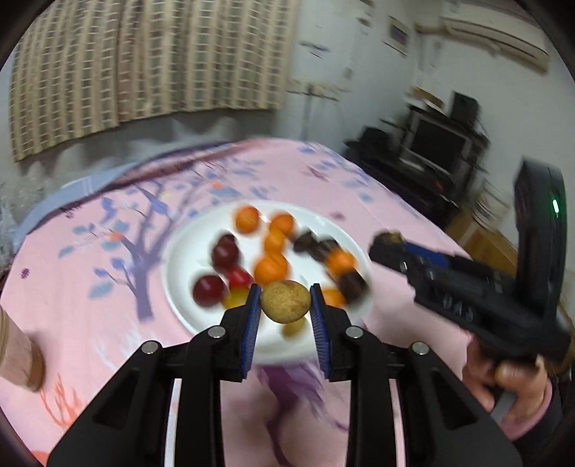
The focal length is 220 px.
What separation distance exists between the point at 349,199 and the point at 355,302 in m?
0.29

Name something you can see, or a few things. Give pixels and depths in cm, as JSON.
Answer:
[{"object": "white plate", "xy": [187, 244], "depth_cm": 27.5}, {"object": "small yellow-brown fruit", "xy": [285, 301], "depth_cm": 10.6}]

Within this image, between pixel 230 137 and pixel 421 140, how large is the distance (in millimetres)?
1249

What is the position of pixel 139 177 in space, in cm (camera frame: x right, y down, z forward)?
(-33.2, -13.4, 41.5)

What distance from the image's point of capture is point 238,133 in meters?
1.03

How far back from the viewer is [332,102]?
3.701ft

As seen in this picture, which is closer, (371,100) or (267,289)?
(267,289)

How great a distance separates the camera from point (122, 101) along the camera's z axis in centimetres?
57.1

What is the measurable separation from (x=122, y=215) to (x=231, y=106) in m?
0.71

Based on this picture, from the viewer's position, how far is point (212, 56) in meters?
0.66

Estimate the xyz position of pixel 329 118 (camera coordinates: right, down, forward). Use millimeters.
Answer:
(270, -709, 1182)

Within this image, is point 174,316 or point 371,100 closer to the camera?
point 174,316

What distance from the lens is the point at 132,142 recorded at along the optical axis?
789 mm

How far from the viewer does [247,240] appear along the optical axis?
32.2 centimetres

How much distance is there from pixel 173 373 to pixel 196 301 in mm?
153

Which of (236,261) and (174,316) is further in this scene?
(236,261)

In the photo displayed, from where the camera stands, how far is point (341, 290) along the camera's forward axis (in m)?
0.23

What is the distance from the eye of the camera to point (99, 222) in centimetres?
30.4
